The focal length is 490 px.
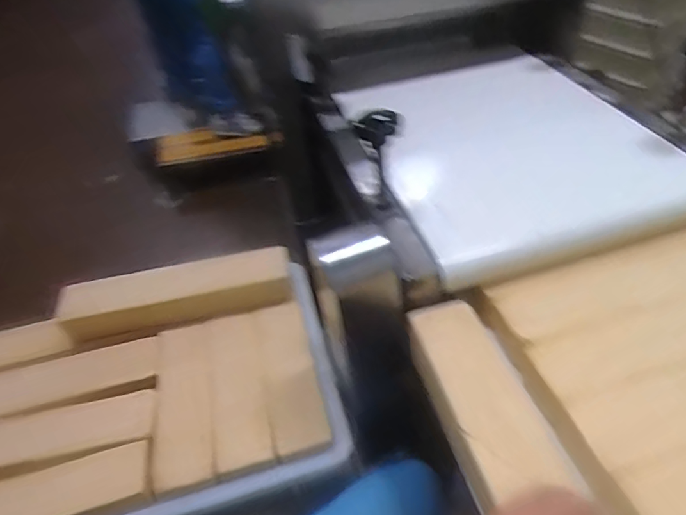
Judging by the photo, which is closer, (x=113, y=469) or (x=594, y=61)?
(x=113, y=469)

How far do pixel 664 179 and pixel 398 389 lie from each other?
77.5 cm

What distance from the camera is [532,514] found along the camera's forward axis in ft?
1.242

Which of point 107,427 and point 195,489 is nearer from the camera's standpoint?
point 195,489

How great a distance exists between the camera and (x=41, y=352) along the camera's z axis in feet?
2.575

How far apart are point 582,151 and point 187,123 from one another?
1991 mm

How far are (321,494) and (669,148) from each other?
95.2 centimetres

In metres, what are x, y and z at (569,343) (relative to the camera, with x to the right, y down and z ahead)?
(0.251, 0.094, 0.527)

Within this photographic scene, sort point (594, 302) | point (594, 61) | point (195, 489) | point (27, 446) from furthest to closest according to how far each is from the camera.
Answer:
point (594, 61) → point (27, 446) → point (195, 489) → point (594, 302)

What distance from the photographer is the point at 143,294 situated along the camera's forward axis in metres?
0.843

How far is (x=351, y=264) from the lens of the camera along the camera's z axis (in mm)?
542

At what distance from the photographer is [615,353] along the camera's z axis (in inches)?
20.19

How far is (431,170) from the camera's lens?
102.1 cm

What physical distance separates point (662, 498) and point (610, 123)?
81.1 centimetres

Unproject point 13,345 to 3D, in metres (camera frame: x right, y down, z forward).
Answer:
(-0.512, 0.137, 0.789)

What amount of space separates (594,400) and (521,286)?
0.154 m

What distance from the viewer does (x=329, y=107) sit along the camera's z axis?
32.69 inches

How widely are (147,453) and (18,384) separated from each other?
0.258 metres

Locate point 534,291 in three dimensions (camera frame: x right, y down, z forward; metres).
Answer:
(0.230, 0.041, 0.575)

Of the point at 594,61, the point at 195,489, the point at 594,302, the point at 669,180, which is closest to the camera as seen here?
the point at 594,302

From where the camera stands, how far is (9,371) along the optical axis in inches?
30.41

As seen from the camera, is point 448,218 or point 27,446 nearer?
point 27,446

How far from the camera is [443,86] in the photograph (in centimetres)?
93.9
